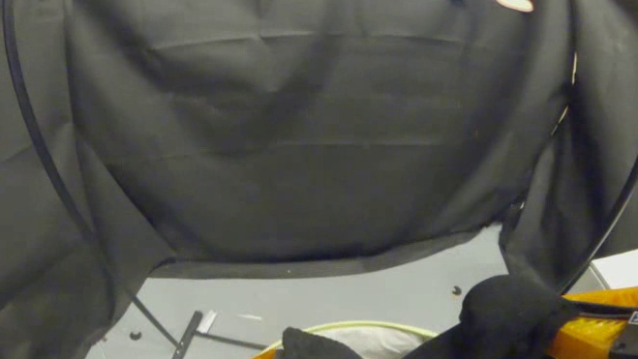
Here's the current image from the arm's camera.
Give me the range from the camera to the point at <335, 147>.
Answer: about 0.946 m
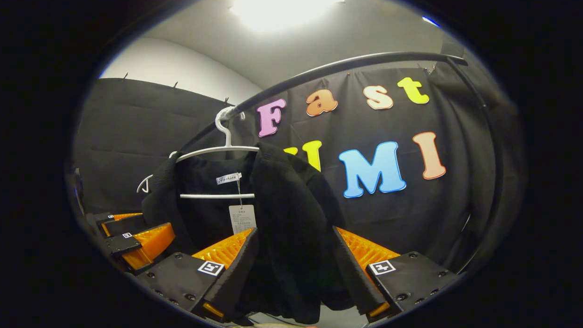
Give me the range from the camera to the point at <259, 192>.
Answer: about 0.224 m
